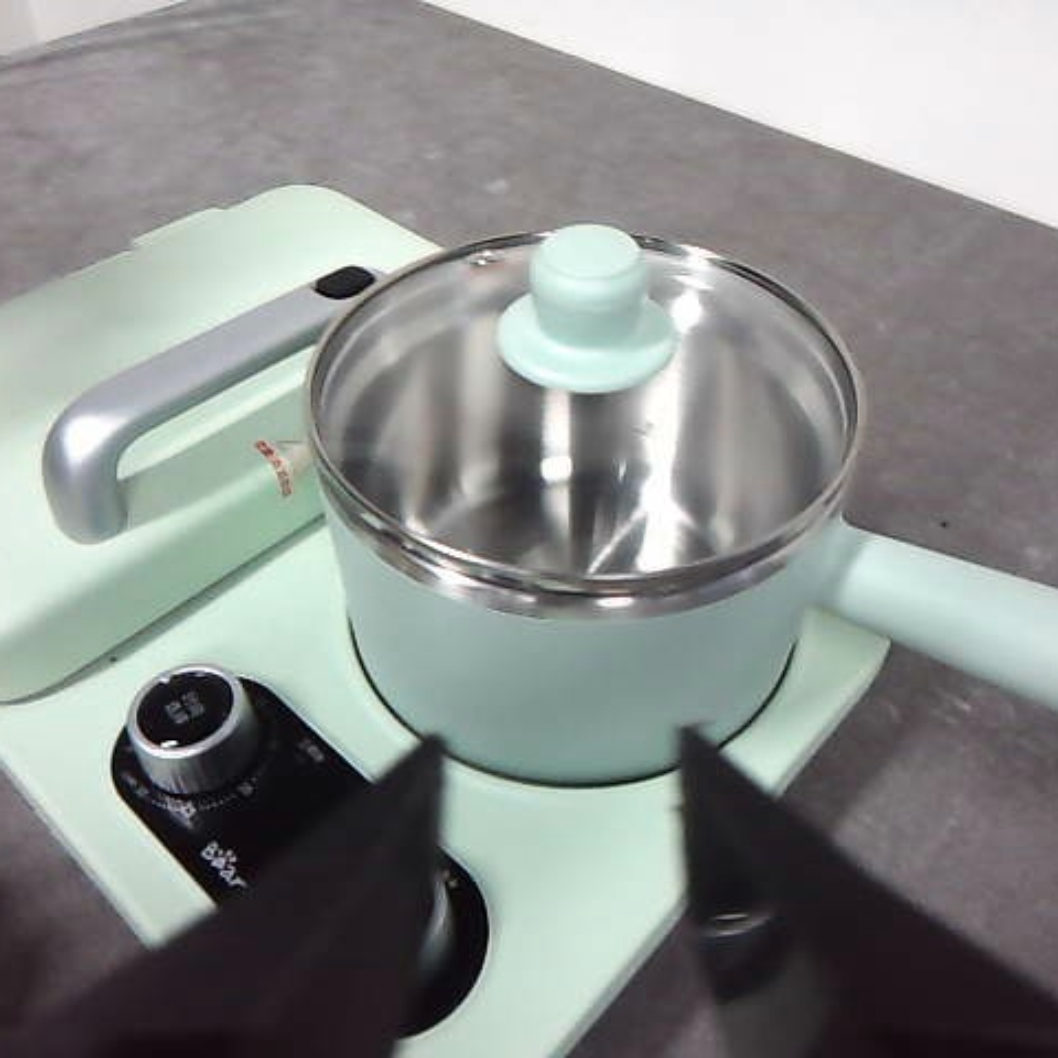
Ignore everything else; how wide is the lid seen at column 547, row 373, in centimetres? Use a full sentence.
The real-world width of the lid seen at column 547, row 373 is close to 10.1 cm.
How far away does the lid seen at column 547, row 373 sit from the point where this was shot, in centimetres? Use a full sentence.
Looking through the camera, the lid seen at column 547, row 373 is about 26.2 cm away.
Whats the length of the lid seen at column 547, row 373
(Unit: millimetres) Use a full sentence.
Judging from the image, the lid seen at column 547, row 373 is about 151 mm long.
